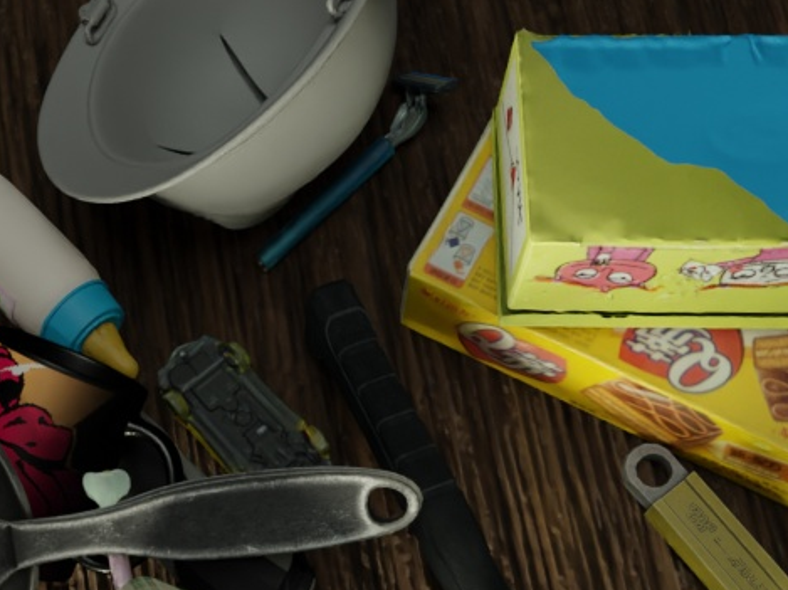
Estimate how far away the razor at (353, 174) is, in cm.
82.7
